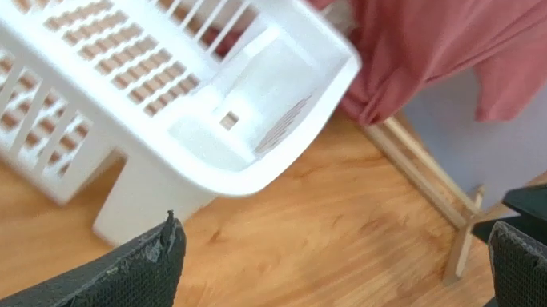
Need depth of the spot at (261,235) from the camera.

52.4 centimetres

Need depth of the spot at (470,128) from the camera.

83.8 centimetres

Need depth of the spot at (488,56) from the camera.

65.2 centimetres

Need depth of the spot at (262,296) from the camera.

47.8 centimetres

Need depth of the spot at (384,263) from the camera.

61.2 centimetres

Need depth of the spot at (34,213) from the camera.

40.5 centimetres

